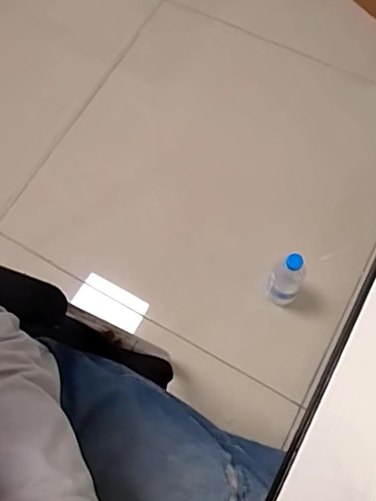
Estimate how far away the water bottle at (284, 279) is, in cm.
99.3
